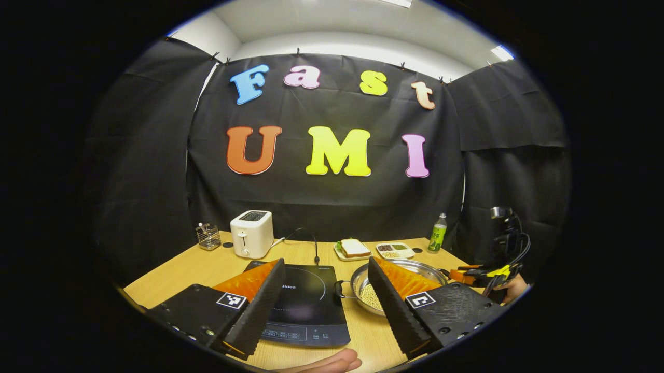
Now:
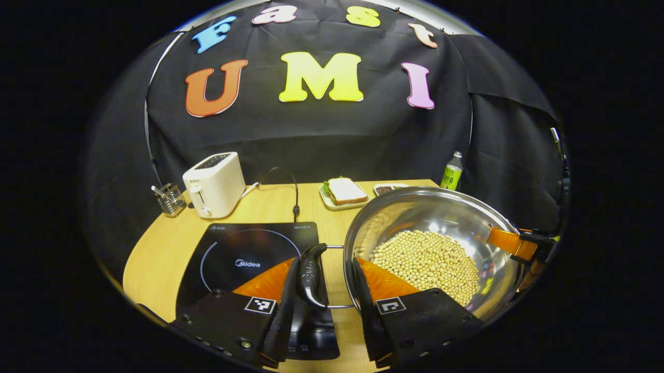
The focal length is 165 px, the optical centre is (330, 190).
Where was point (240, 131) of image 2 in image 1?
[272, 193]
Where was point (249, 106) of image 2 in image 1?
[281, 173]
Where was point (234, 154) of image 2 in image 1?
[269, 213]
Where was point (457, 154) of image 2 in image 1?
[442, 215]
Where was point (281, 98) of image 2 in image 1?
[307, 171]
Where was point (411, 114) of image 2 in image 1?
[408, 184]
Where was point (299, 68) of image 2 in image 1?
[322, 144]
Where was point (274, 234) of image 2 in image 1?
[303, 271]
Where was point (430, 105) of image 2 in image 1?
[425, 174]
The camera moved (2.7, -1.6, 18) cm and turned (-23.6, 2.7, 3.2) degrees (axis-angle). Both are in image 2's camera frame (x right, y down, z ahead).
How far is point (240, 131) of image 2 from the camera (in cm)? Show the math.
Same point in image 1: (272, 193)
Lens distortion: too large to triangulate
Depth by eye ≈ 57.5 cm
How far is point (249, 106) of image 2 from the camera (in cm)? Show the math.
Same point in image 1: (281, 173)
Lens distortion: too large to triangulate
Depth by eye ≈ 53.9 cm
